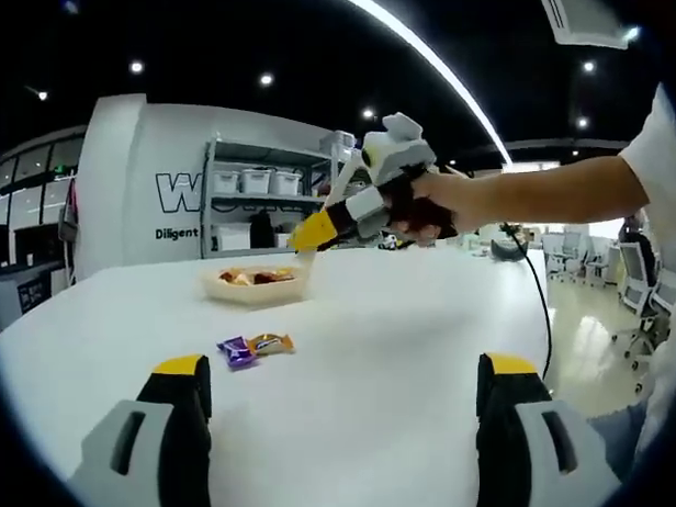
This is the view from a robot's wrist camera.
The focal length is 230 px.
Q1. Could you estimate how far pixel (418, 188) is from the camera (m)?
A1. The camera is 0.221 metres from pixel (418, 188).

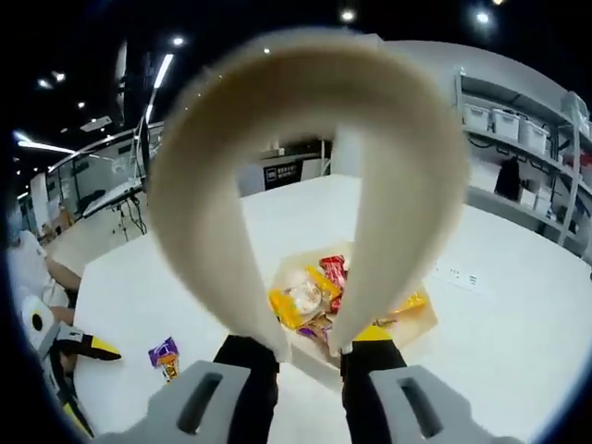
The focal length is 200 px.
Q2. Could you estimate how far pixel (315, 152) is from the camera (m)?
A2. The camera is 2.409 metres from pixel (315, 152).

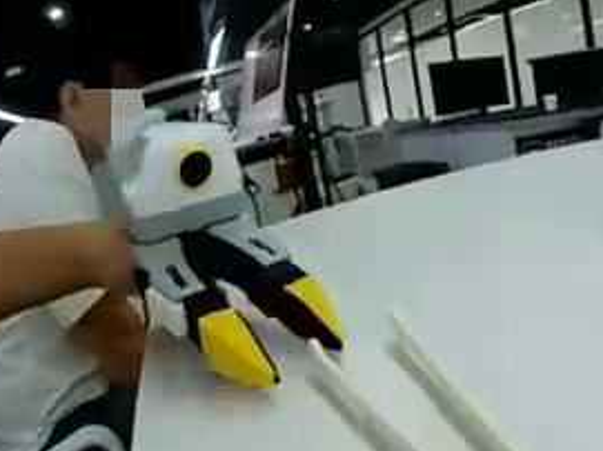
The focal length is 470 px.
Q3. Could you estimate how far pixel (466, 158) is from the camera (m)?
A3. The camera is 2.384 metres from pixel (466, 158).

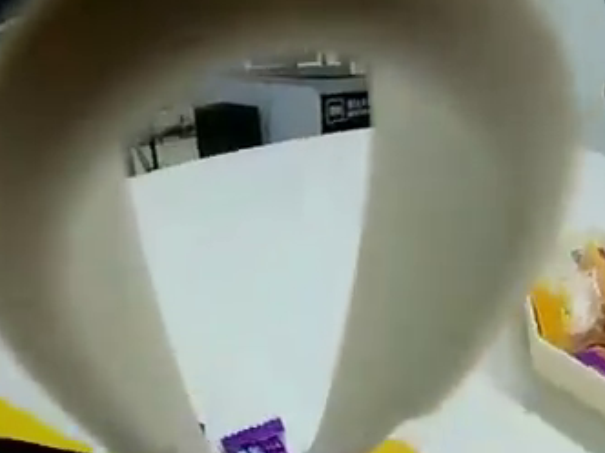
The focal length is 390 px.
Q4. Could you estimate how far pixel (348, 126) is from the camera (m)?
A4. The camera is 2.152 metres from pixel (348, 126).

